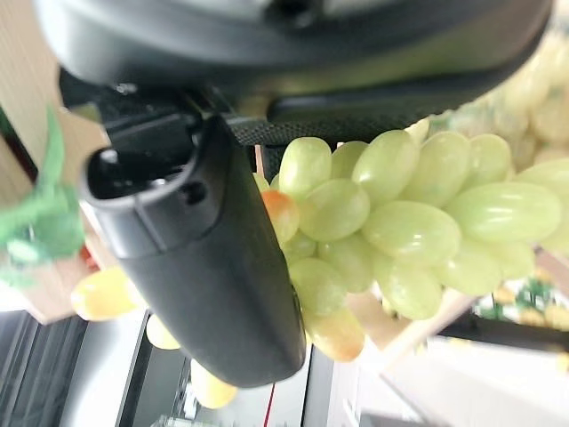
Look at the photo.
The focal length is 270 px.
[request] I'm trying to figure out if the spot at pixel (213, 92) or the spot at pixel (282, 238) is closer to the camera. Which?
[reply] spot at pixel (213, 92)
[request] How far would I have to move to get from the spot at pixel (155, 336) to the spot at pixel (282, 238) in a straight line in cm? Digits only.
[reply] 6.3
[request] Say the depth of the spot at pixel (268, 208). [cm] Digits only.
[reply] 8.6
[request] Tell me the distance from the camera to the spot at pixel (204, 324). [cm] Digits only.
[reply] 6.9
[request] Depth reading at the spot at pixel (155, 336) in cm? Digits only.
[reply] 10.2
[request] Give me the depth of the spot at pixel (12, 32). [cm] Digits only.
[reply] 15.1
[request] Would you say the spot at pixel (394, 72) sits under 2.4 centimetres away from the camera? Reply YES or NO.
[reply] NO.
